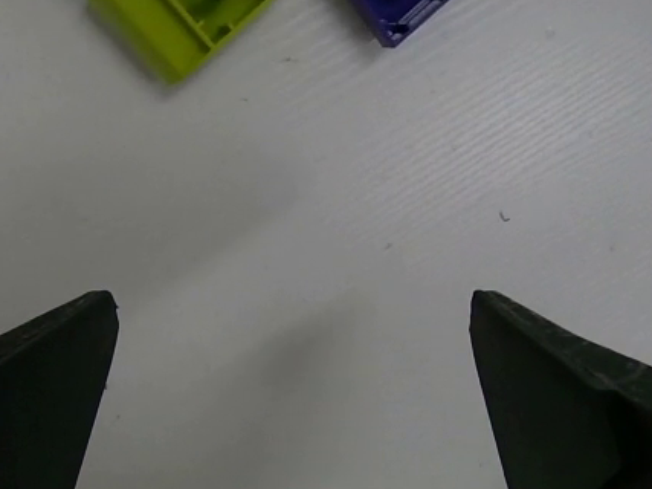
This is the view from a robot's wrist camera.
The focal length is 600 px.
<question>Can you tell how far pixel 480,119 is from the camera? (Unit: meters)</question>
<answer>Approximately 0.208 m.</answer>
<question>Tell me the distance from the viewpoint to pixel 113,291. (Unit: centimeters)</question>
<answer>About 19.3 cm from the camera.</answer>
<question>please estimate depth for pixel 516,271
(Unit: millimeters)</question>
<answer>That's 233 mm.</answer>
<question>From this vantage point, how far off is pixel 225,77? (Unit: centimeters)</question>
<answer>About 18.0 cm.</answer>
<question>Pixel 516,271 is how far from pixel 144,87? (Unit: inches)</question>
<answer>About 6.0 in apart.</answer>
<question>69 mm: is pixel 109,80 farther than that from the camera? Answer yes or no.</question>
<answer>Yes</answer>
